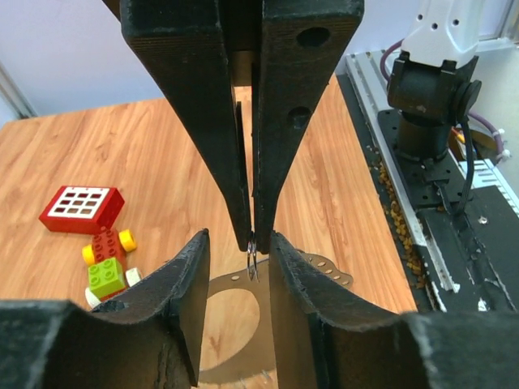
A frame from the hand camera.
> Quick one: the white grid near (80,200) relative to the gripper fingertips, in cm, axes x right, y up, z backward?
(-22.6, 1.3, -34.0)
